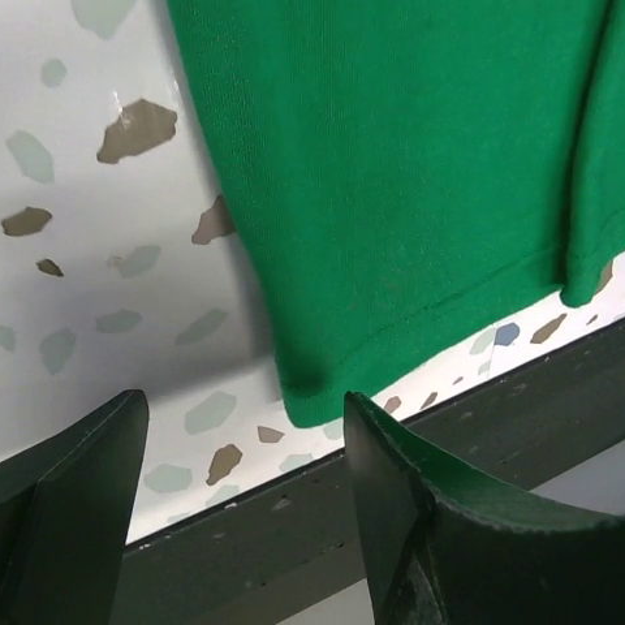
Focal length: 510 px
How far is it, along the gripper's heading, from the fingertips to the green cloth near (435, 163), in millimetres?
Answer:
about 49 mm
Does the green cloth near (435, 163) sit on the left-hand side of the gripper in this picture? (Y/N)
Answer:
N
